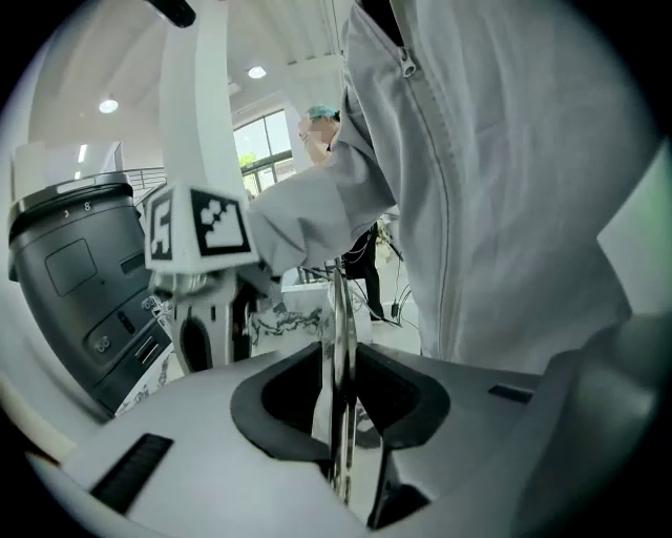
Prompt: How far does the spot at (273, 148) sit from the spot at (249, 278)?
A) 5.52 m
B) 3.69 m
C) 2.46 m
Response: A)

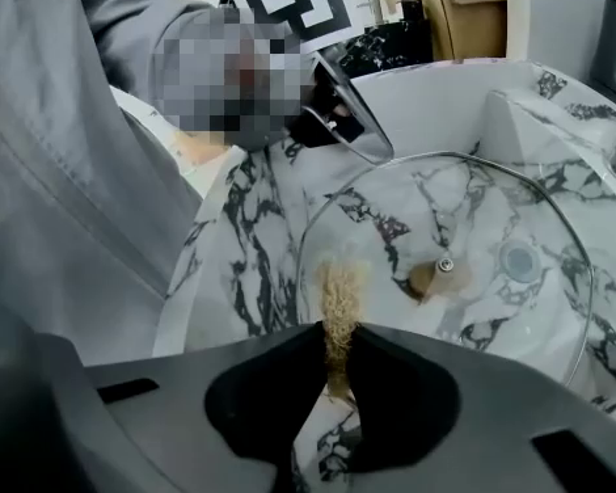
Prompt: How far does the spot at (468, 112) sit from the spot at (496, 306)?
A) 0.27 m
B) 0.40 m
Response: A)

